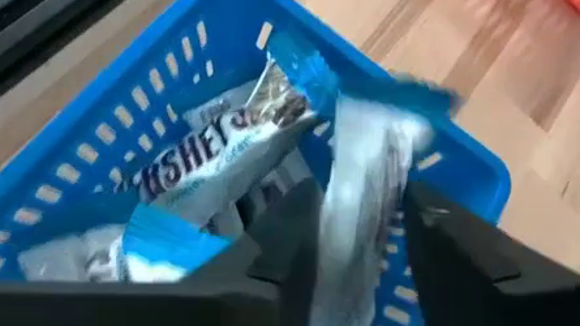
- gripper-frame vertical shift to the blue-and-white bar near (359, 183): 0.6 centimetres up
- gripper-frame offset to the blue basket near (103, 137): 7.2 centimetres to the left / 1.3 centimetres up / 1.2 centimetres forward
